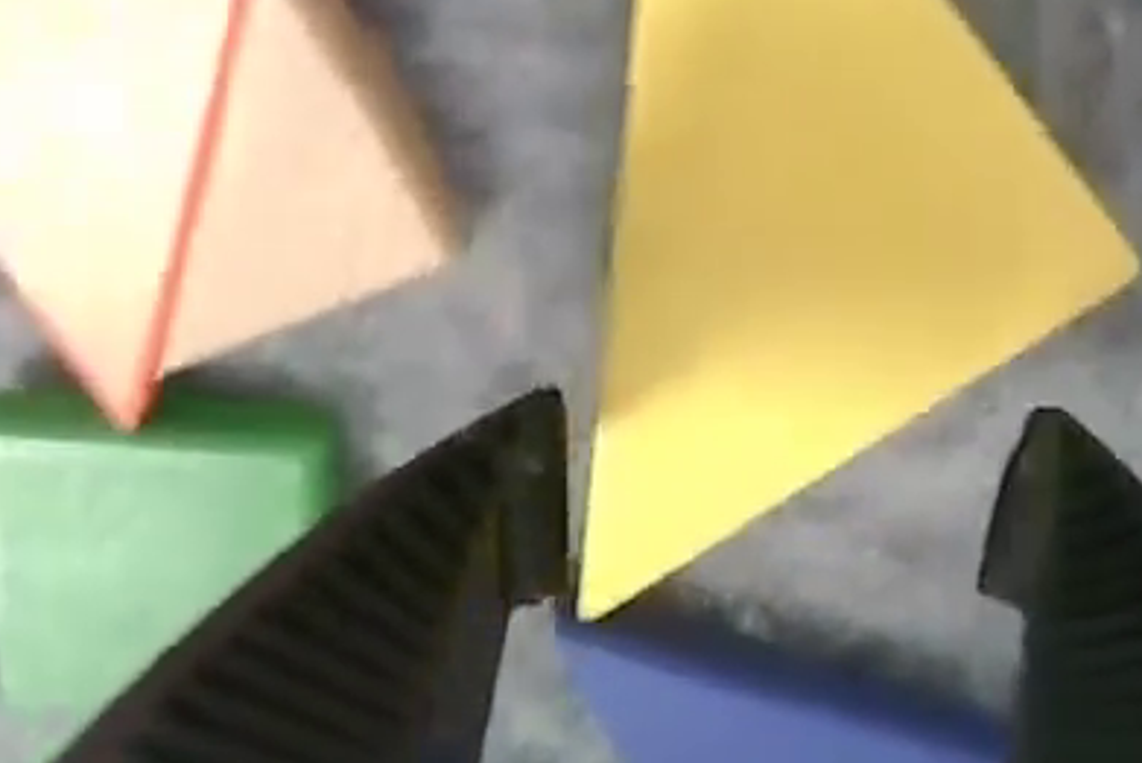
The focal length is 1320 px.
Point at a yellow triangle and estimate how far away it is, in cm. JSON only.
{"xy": [854, 226], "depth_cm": 11.9}
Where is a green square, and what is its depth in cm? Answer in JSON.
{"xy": [118, 533], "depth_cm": 13.3}
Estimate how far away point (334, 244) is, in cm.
12.1
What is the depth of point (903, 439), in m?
0.139
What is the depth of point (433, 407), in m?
0.139
